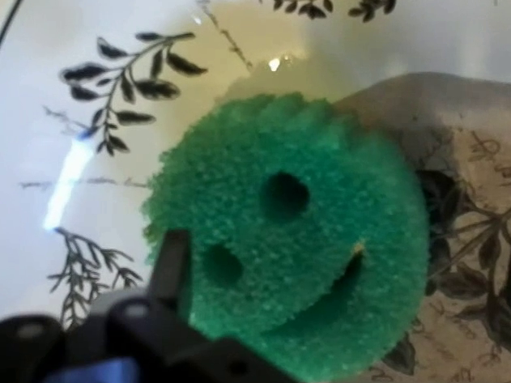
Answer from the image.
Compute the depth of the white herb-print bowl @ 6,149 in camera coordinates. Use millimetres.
212
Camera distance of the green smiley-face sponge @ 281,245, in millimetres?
178
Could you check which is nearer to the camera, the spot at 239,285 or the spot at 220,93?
spot at 239,285
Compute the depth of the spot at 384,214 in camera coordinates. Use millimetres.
172
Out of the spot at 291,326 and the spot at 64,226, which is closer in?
spot at 291,326
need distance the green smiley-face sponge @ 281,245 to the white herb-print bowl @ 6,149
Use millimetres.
108
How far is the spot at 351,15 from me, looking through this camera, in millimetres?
197
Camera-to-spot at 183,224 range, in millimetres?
183
